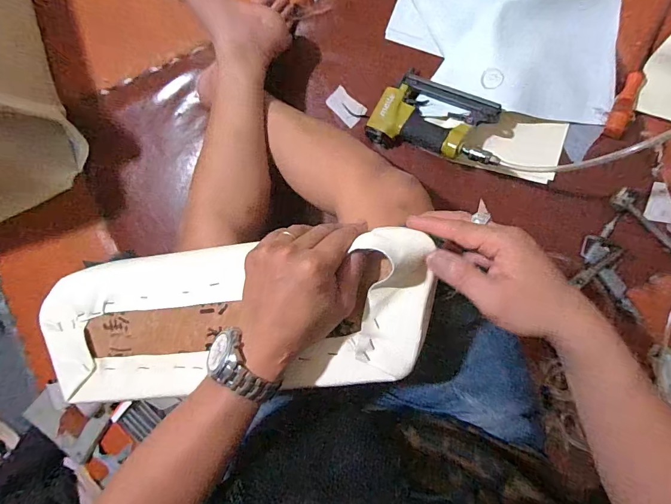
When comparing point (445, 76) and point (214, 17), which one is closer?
point (214, 17)

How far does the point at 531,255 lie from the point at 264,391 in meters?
0.24

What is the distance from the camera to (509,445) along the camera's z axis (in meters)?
0.42

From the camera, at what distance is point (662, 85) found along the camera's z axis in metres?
0.62

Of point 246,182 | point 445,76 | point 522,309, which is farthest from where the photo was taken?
point 445,76

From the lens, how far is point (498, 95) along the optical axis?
2.035 ft

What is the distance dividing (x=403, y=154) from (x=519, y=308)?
0.47m

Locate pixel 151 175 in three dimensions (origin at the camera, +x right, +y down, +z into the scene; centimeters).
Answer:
(-36.9, -15.4, 76.5)

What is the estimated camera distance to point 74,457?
76.0cm

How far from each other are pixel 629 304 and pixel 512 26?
499 millimetres

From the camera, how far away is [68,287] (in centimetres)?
39.0

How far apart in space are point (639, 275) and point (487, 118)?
0.37 metres

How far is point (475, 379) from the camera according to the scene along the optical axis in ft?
1.42

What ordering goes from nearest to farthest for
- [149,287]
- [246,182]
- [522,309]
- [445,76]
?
[522,309] → [149,287] → [246,182] → [445,76]

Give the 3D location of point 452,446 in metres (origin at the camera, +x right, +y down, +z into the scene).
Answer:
(0.115, 0.191, 0.376)

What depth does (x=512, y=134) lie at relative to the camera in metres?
0.66

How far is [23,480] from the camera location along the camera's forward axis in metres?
0.76

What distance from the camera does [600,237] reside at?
2.137 ft

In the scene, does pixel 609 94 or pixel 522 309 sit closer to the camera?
pixel 522 309

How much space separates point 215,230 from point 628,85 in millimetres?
704

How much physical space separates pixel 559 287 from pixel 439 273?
0.293ft

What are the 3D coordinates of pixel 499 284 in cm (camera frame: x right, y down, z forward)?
(12.7, 2.5, 29.7)
